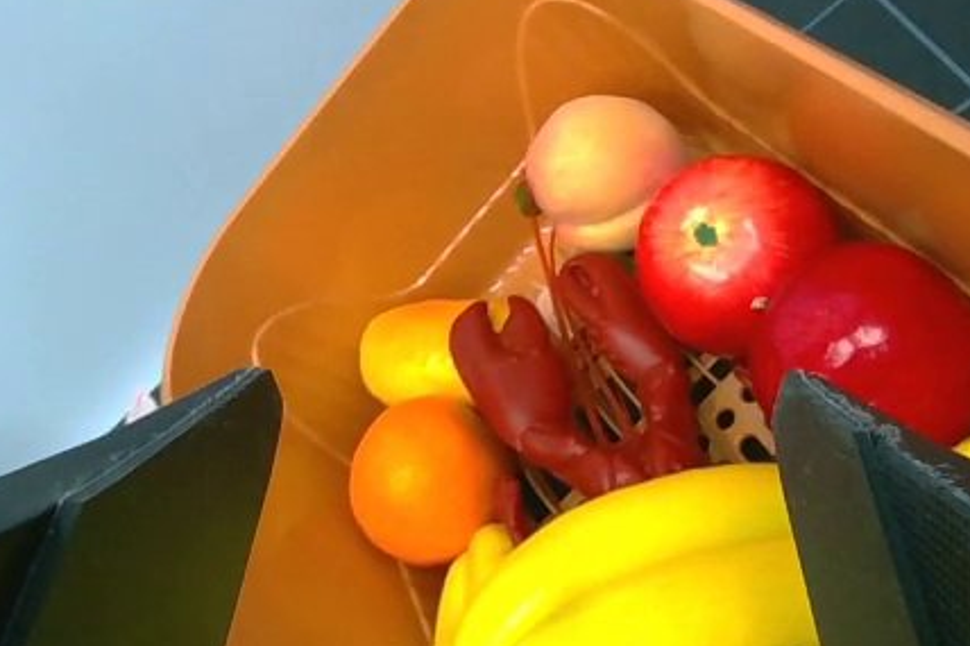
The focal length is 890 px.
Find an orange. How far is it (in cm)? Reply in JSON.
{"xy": [422, 479], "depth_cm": 36.8}
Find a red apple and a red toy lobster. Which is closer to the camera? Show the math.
Red apple: at (728, 241), depth ~ 31.6 cm
Red toy lobster: at (583, 377), depth ~ 40.8 cm
Comparison: 31.6 < 40.8
Answer: red apple
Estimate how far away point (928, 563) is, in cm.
9.4
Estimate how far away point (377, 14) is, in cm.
63.9
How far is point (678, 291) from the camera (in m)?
0.33
